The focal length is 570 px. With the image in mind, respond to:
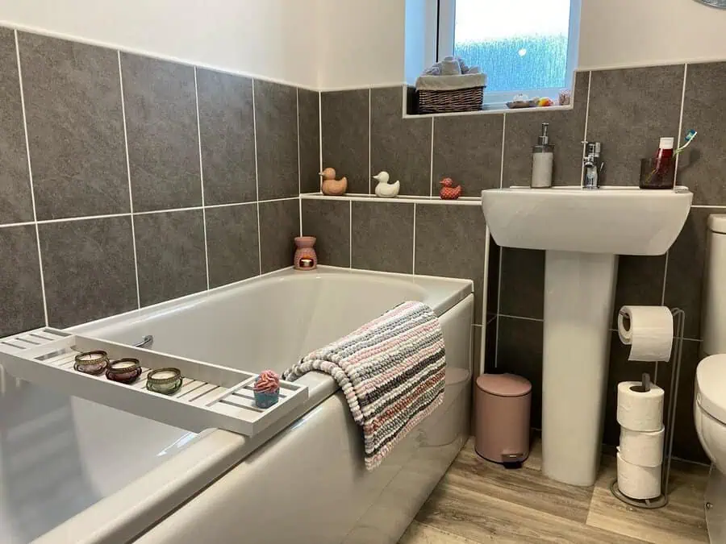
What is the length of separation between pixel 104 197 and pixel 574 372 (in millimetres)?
1394

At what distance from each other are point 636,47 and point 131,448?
1.81m

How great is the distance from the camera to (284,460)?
907 mm

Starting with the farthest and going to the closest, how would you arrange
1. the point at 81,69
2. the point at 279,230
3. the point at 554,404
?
the point at 279,230 > the point at 554,404 > the point at 81,69

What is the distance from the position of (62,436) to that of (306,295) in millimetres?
957

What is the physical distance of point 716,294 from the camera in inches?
62.2

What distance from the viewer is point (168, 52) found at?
1599 mm

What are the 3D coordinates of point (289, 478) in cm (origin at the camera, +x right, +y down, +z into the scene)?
(-12, 33, 92)

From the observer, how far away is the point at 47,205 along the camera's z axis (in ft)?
4.35

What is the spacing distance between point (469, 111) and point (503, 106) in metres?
0.25

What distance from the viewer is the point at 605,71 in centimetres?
178

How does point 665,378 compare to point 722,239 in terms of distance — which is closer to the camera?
point 722,239

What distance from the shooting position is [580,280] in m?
1.64

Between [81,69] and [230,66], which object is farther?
[230,66]

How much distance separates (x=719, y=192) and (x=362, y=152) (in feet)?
3.91

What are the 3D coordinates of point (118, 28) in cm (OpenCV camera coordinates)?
(-62, -62, 145)

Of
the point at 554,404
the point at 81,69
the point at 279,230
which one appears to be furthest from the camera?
the point at 279,230

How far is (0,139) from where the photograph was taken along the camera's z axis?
1.23 m

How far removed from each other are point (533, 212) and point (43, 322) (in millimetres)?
1237

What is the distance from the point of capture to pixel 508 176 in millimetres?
1953

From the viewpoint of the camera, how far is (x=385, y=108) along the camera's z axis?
2.13 meters

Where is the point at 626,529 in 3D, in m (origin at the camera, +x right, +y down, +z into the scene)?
(0.71, 0.69, 1.54)
